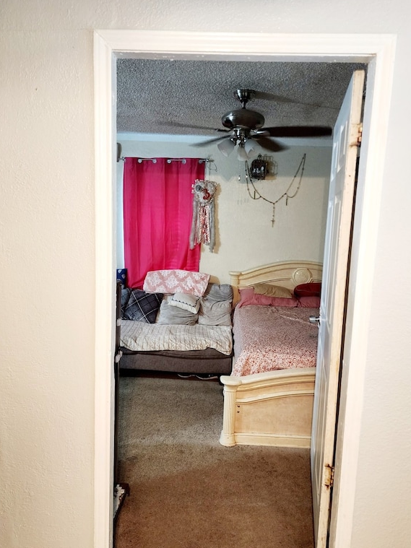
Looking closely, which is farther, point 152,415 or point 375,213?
point 152,415

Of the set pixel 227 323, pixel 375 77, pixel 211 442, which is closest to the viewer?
pixel 375 77

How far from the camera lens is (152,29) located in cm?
150

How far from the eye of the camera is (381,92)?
1.44m

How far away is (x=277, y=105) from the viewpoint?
3.46 m

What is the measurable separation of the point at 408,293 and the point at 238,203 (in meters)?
3.48

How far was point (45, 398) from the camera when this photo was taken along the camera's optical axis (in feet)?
5.47

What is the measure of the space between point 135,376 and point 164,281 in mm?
1260

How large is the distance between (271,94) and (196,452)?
2.59m

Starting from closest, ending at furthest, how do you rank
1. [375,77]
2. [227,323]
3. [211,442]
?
[375,77], [211,442], [227,323]

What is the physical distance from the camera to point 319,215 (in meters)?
4.83

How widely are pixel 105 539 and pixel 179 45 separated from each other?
1.91m

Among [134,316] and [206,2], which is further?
[134,316]

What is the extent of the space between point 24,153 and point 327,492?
182 centimetres

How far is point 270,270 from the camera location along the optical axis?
4.91 meters

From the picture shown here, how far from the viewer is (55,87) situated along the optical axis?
1.54 metres

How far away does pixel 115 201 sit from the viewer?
65.2 inches

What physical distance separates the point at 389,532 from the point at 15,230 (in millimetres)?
1873

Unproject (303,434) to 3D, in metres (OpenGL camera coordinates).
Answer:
(0.67, -1.09, -2.84)

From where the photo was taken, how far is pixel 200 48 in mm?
1494

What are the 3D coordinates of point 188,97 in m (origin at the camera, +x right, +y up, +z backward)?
(-0.13, 1.34, -3.28)

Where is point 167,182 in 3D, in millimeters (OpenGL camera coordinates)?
(-435, 1042, -4858)

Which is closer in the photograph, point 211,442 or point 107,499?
point 107,499
